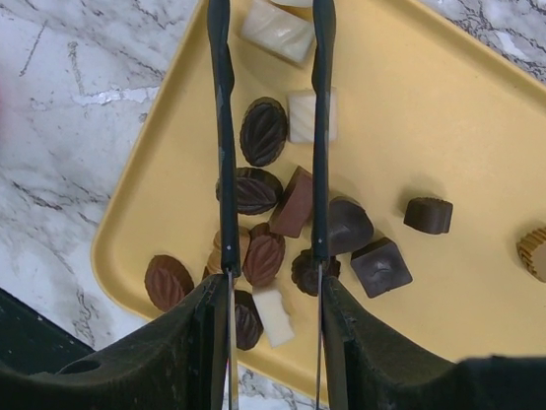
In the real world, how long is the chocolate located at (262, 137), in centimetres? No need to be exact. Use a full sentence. The physical length of the chocolate located at (262, 137) comes to roughly 3 cm.
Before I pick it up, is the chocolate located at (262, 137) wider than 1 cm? yes
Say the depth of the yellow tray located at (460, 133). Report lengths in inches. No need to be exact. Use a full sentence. The estimated depth of the yellow tray located at (460, 133) from the camera is 9 in.
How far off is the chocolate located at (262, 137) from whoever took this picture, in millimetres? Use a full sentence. The camera sees the chocolate located at (262, 137) at a depth of 216 mm.
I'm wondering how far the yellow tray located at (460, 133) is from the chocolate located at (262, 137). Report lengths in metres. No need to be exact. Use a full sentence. The 3D distance between the chocolate located at (262, 137) and the yellow tray located at (460, 133) comes to 0.11 m.
